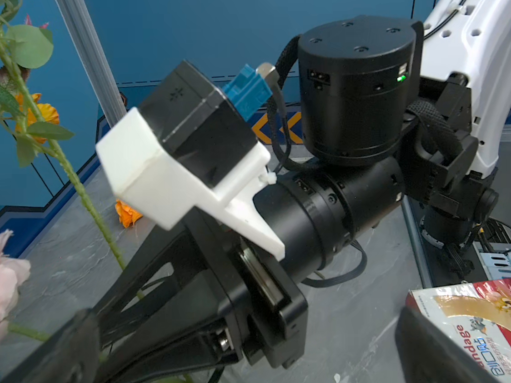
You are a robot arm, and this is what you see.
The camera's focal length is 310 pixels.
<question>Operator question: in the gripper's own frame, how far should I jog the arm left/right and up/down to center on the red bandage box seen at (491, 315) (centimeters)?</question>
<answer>right: 28.5 cm, down: 23.2 cm</answer>
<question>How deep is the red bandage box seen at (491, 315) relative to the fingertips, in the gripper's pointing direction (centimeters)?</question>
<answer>17.1 cm</answer>
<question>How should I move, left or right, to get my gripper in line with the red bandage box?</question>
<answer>right</answer>
